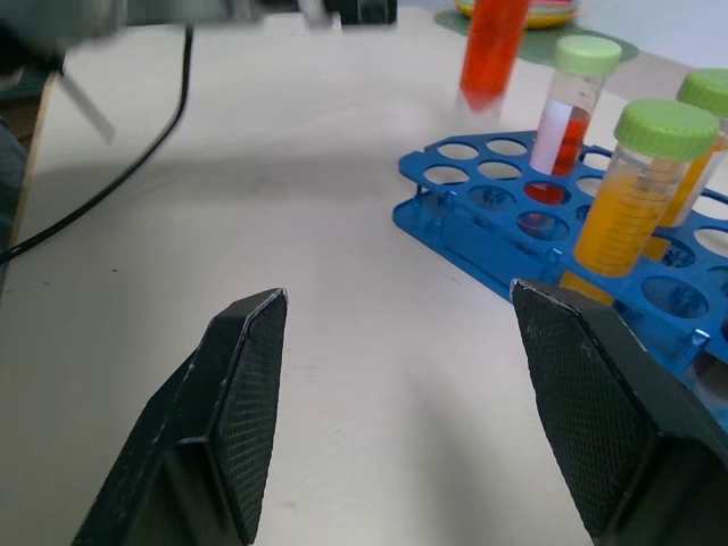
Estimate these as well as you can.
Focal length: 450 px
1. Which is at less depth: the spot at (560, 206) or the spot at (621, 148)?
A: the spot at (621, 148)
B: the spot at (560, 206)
A
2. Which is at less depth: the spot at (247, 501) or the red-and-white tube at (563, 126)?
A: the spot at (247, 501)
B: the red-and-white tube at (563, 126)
A
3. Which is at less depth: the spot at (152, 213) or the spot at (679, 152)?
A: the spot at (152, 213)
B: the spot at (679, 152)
B
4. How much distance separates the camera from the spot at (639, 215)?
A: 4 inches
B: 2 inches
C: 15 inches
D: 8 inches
D
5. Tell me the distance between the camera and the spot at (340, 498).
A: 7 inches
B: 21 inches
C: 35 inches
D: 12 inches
A
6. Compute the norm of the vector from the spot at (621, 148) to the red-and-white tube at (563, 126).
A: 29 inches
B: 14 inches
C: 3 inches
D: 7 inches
C
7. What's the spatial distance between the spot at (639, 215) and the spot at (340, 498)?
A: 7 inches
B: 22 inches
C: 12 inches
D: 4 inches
A
